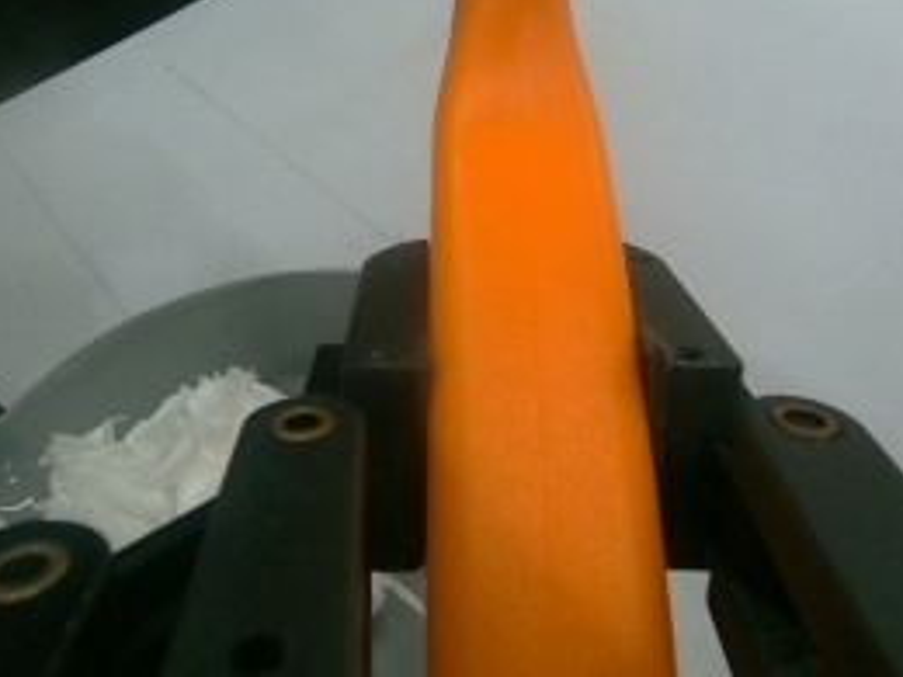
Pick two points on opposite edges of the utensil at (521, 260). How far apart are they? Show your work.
True span: about 2.3 cm
Endpoints: (428, 260), (623, 260)
Span in the image = 623 - 428 = 195 px
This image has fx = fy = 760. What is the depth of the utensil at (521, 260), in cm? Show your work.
Distance from the camera = focal length * true span / span in the image = 760 * 2.3 / 195 = 9.0 cm
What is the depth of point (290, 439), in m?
0.069
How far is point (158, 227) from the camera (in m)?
0.318
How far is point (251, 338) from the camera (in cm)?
23.6
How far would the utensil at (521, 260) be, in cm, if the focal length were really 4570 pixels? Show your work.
Distance from the camera = focal length * true span / span in the image = 4570 * 2.3 / 195 = 53.9 cm
